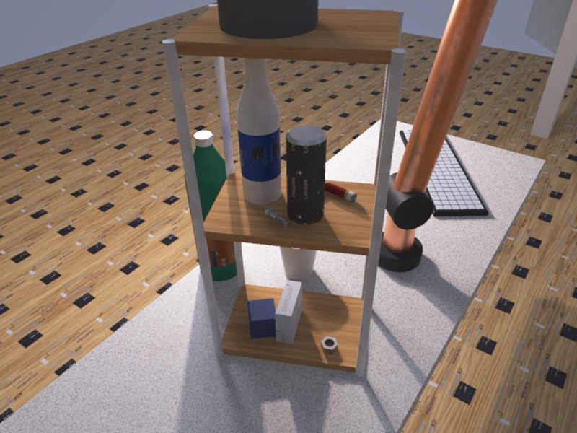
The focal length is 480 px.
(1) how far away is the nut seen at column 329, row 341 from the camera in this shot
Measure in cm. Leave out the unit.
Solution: 82.6
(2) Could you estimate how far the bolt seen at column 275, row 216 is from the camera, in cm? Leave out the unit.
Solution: 67.7
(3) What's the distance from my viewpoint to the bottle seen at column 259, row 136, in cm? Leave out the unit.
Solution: 65.0
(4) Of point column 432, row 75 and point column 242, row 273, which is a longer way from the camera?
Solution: point column 242, row 273
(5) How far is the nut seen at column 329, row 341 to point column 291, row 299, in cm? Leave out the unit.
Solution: 10.1
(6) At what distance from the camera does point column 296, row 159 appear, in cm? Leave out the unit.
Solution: 61.1
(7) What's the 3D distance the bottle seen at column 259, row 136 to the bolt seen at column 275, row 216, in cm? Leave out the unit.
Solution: 11.6
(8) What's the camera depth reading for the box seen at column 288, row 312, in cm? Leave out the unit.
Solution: 79.5
